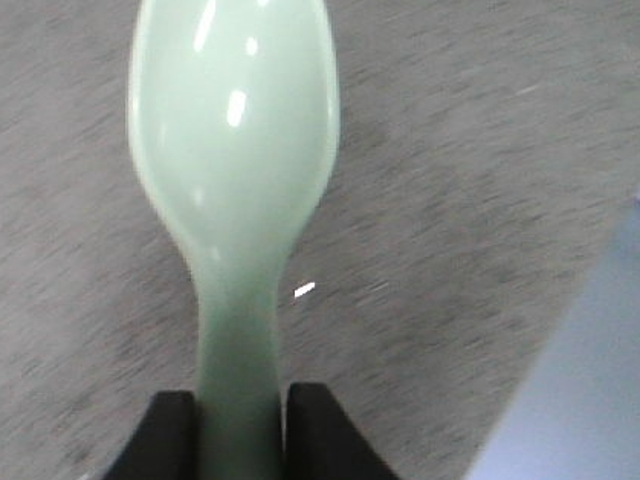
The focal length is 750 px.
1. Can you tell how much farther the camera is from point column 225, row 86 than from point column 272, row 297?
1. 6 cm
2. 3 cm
2. 3 cm
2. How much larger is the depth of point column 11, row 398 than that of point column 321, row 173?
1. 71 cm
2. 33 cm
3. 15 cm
3. 15 cm
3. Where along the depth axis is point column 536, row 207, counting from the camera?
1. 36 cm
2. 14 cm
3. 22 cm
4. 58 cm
1. 36 cm
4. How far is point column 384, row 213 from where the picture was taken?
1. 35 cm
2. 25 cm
1. 35 cm
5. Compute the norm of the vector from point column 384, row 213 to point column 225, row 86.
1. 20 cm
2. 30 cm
1. 20 cm
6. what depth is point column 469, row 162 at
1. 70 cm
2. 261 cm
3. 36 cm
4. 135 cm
3. 36 cm
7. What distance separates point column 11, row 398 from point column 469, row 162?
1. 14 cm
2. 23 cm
2. 23 cm
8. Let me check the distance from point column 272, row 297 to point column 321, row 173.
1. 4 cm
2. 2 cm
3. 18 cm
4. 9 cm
1. 4 cm
